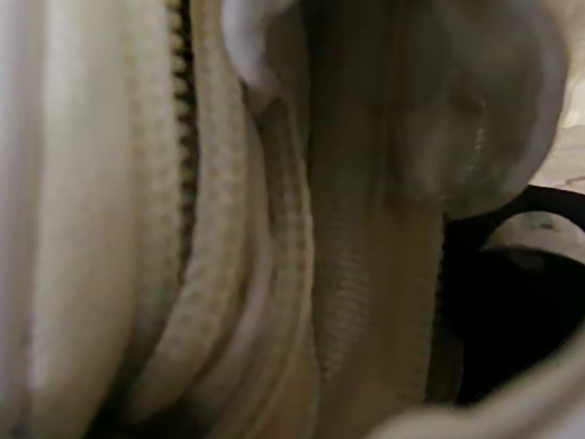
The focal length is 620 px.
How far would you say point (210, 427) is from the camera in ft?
0.227

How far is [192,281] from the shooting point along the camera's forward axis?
0.217 feet

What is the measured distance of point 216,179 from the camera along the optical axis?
68 millimetres

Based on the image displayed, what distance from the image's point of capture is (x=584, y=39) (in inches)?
6.61

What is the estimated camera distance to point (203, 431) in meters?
0.069

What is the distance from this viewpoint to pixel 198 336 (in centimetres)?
6.6
